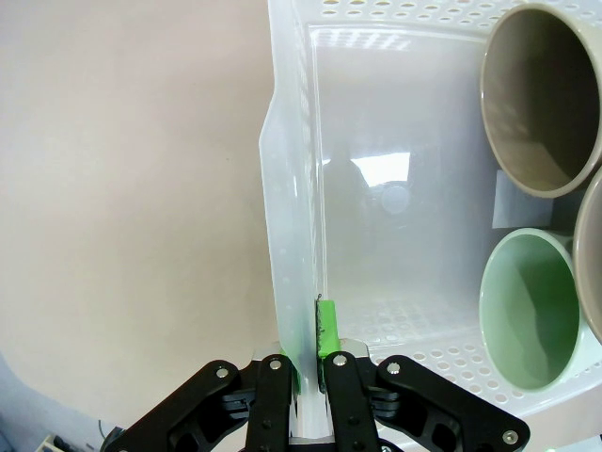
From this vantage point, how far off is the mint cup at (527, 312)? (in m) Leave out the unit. 0.165
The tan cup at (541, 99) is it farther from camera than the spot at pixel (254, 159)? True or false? false
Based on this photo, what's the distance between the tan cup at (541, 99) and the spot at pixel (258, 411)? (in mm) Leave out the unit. 203
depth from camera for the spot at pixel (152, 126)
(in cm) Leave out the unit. 20.9
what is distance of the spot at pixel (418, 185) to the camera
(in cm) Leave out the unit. 20.4
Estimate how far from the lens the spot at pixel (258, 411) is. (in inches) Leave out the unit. 3.4
